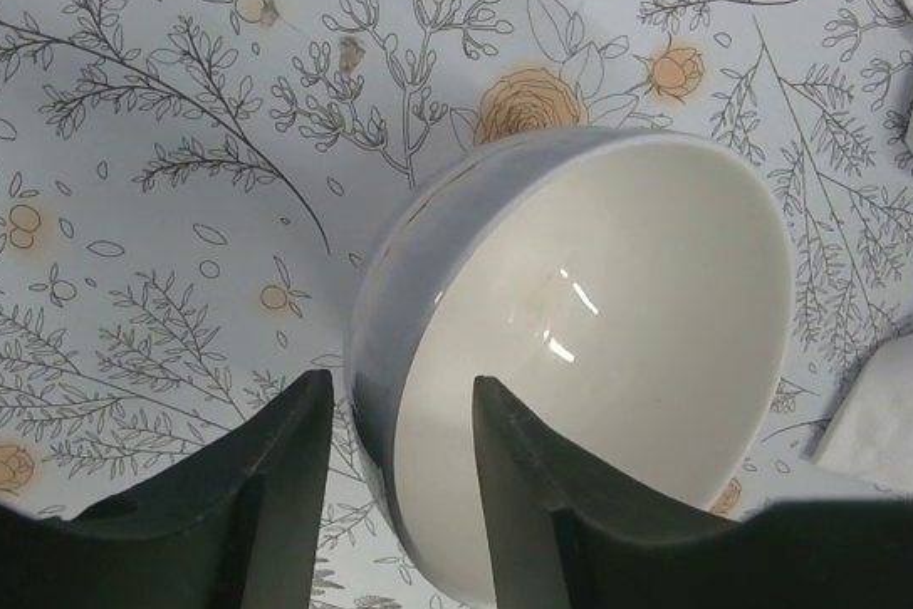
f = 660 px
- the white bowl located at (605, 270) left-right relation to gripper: right
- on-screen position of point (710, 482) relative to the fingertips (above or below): below
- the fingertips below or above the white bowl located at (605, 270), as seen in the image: below
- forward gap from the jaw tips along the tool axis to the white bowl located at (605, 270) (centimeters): 5.4
